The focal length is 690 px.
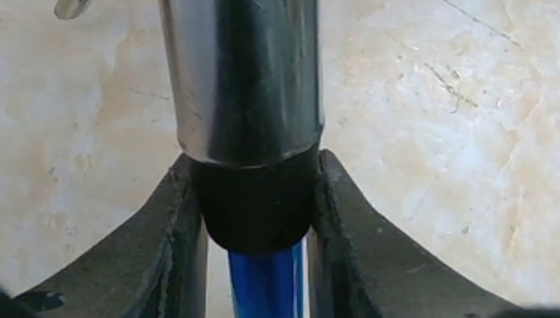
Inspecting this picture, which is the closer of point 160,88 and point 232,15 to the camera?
point 232,15

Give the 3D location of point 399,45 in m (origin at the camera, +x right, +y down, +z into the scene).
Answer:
(0.059, -0.056, 0.336)

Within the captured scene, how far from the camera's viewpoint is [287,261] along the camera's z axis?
0.406ft

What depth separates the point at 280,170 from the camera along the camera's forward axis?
109mm

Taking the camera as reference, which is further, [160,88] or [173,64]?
[160,88]

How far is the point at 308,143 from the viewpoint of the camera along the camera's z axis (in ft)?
0.362

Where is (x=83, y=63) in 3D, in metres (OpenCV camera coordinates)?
(-0.092, -0.045, 0.319)

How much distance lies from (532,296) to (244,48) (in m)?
0.269

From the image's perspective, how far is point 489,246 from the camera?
12.80 inches

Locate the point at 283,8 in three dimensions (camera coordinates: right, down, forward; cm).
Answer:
(0.0, -2.1, 9.4)

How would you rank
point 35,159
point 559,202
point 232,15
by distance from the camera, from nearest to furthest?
point 232,15 → point 35,159 → point 559,202

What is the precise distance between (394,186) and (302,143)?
0.222 meters

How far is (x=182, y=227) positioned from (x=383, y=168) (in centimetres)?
23.0

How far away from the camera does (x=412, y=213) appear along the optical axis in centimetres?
32.4

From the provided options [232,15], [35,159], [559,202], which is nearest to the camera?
[232,15]

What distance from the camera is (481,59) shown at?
33.9 cm

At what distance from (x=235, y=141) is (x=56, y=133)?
0.229 meters

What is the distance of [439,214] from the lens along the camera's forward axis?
0.325 m

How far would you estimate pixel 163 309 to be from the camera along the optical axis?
0.261 feet

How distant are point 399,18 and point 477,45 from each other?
4.1cm

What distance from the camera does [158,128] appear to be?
0.318m

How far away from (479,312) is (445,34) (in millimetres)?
283

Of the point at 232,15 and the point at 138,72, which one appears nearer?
the point at 232,15
